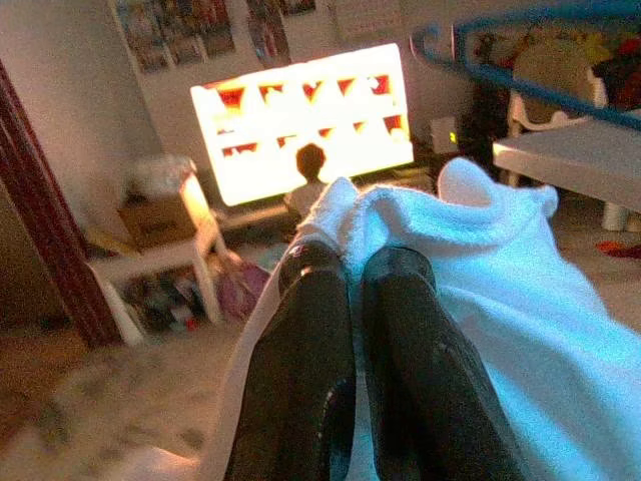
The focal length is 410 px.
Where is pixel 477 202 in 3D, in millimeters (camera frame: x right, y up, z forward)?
(45, 12, 118)

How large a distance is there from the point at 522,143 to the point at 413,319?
85.4 centimetres

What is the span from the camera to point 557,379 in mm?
82

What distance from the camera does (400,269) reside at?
0.079 metres

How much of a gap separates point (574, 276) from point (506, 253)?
25 millimetres

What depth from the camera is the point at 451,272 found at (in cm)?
9.7

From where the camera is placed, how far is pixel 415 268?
0.270 ft

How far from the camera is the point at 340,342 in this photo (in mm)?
64

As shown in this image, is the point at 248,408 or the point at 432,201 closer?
the point at 248,408

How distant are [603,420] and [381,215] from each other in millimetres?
57

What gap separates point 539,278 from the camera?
0.348 feet

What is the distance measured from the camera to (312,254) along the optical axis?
3.27 inches

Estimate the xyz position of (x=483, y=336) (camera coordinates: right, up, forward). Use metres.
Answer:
(0.036, -0.021, 0.092)

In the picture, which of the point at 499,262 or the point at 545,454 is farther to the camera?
the point at 499,262

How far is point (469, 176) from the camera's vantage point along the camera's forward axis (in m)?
0.125

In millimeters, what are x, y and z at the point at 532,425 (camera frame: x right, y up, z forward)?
(41, -36, 79)

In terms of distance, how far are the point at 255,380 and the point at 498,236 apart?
0.070 m

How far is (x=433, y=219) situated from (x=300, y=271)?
35mm

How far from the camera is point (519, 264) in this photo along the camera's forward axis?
107mm
